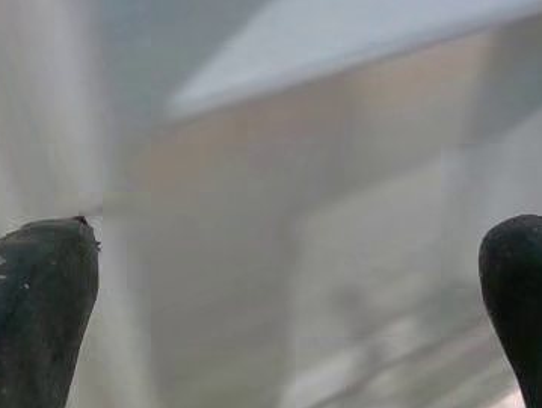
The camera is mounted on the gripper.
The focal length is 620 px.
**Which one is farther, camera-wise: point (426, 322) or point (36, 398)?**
Point (426, 322).

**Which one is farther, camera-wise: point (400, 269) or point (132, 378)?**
Point (400, 269).

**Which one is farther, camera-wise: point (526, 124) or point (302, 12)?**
Point (526, 124).

